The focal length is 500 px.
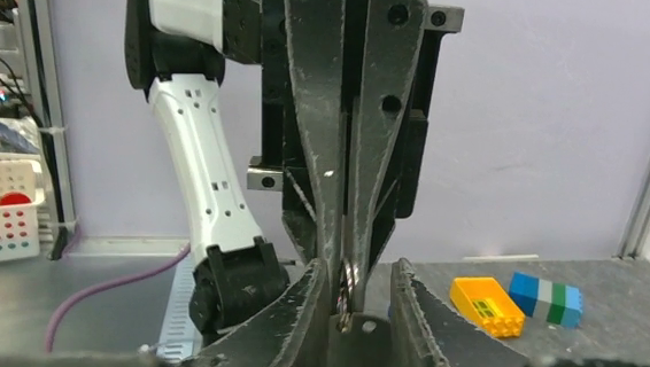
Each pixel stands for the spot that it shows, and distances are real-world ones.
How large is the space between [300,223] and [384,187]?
40 mm

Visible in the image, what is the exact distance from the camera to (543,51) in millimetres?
782

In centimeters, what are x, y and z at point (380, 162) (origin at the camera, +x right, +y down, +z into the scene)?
(2.0, -0.7, 17.3)

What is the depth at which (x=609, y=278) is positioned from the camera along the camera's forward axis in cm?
79.4

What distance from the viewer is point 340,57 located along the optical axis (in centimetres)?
18.0

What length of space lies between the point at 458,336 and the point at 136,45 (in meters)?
0.501

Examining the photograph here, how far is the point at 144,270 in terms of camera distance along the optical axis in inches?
28.26

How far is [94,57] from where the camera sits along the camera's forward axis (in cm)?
70.3

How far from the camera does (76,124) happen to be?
0.731 meters

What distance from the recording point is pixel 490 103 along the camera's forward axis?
80.2 cm

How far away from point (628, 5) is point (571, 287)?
463mm

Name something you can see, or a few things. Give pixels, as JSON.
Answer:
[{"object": "keyring", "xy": [345, 283]}]

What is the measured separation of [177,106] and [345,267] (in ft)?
1.296

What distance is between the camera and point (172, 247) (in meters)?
0.782

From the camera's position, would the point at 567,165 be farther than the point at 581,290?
Yes

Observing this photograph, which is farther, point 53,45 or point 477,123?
point 477,123

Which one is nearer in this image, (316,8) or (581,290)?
(316,8)

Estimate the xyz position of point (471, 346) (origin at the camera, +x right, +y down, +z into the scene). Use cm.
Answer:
(2.4, 2.7, 7.8)
